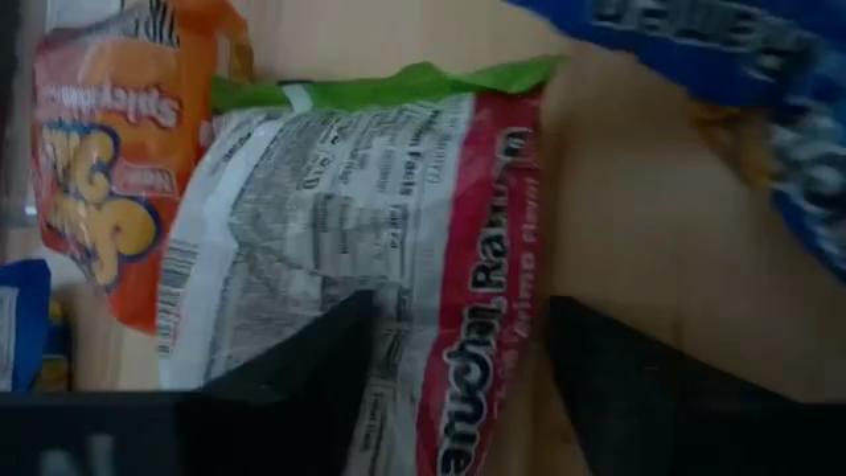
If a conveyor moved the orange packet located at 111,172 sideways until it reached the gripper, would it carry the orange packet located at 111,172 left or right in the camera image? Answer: Right
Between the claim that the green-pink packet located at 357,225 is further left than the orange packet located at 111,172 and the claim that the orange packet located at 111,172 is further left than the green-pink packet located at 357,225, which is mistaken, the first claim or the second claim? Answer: The first claim
